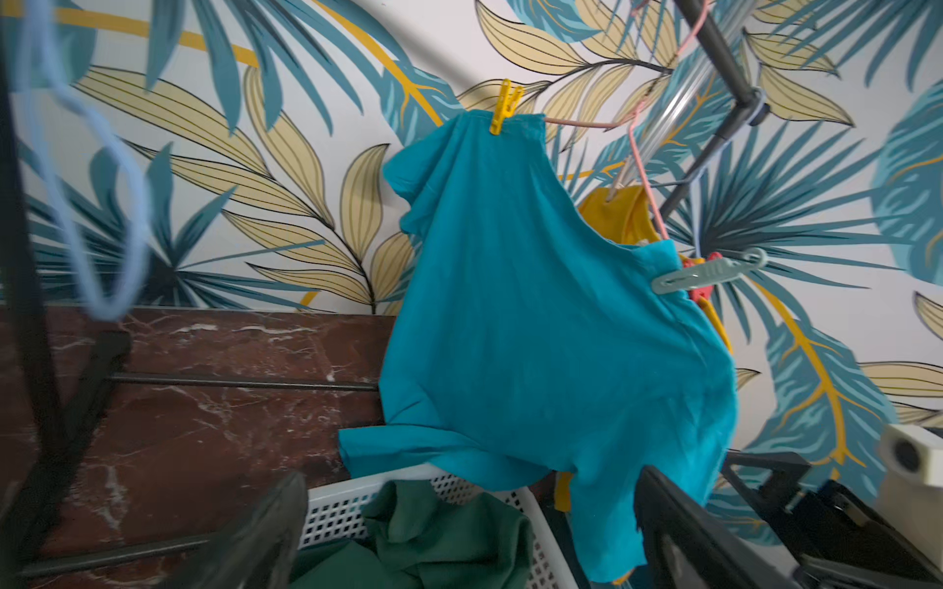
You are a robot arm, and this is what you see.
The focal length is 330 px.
required lateral move for the turquoise shirt at (548, 369): right
distance, fingertips to the yellow clothespin at (509, 96) (centimetres): 39.4
gripper tip distance to the pale teal clothespin at (718, 271) (centimetres): 23.7
forward reach from the jaw tips to the turquoise shirt at (548, 369) (centimetres): 22.8
